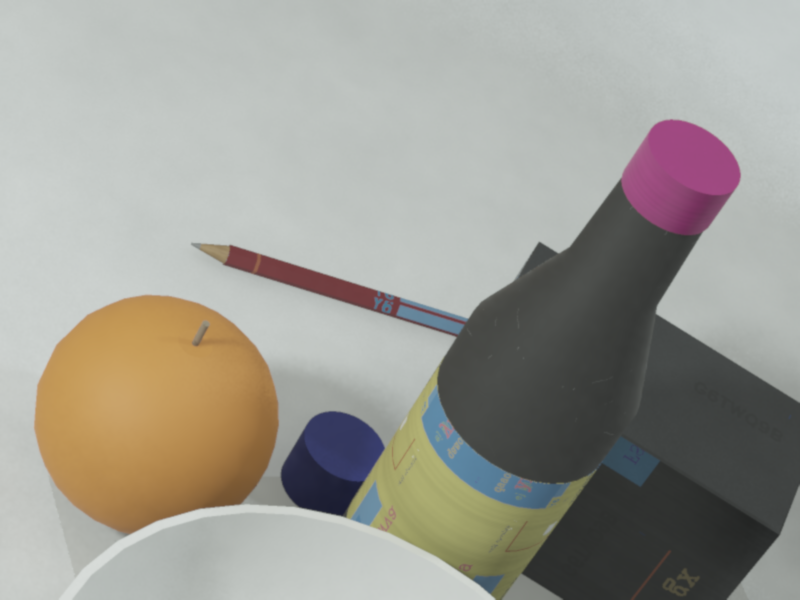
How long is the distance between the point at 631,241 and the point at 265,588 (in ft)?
0.557

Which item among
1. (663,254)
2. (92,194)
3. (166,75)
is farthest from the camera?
(166,75)

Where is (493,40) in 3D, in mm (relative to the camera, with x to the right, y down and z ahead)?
(42, -115, 1148)

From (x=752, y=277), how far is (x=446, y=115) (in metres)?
0.149

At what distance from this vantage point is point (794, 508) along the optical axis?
101.9cm

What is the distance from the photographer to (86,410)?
2.708 feet

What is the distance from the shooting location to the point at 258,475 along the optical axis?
85.2 cm

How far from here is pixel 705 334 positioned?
1069mm

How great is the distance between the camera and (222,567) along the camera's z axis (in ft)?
2.655

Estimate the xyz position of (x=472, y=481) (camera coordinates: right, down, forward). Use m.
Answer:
(0.023, 0.056, 0.803)

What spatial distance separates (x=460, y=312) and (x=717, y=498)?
17.2 cm

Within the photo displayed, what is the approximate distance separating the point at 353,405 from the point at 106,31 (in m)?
0.199

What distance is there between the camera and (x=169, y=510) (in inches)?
32.82

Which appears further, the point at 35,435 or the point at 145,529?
the point at 35,435

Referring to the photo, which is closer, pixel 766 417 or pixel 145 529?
pixel 145 529

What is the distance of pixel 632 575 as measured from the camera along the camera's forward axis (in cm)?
91.4

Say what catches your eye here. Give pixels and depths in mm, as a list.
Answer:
- bottle (547,372): 775 mm
- cylinder (330,462): 900 mm

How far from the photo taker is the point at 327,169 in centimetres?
104.2
